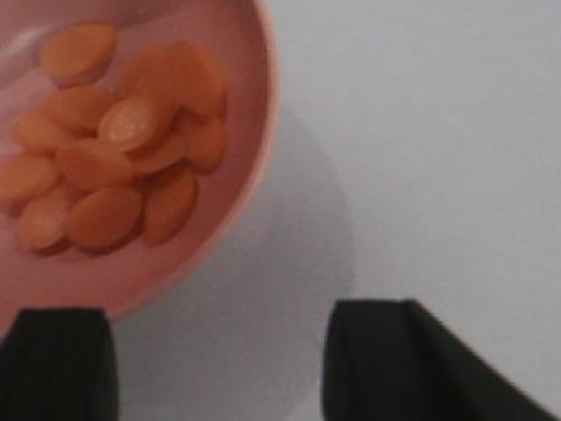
> Is the surface at (49, 304) out past 170 mm from the camera?
Yes.
> For the log: distance between the surface at (182, 354) and the surface at (136, 334), in mm?
The real-world distance between the surface at (182, 354) and the surface at (136, 334) is approximately 17 mm.
> Determine the distance from the surface at (345, 108) to the surface at (49, 304). Answer in mm.
Going straight from the surface at (345, 108) to the surface at (49, 304) covers 123 mm.
> Could you tell me how far apart the surface at (245, 34) and the surface at (120, 279) really are, in mm?
The distance of the surface at (245, 34) from the surface at (120, 279) is about 86 mm.
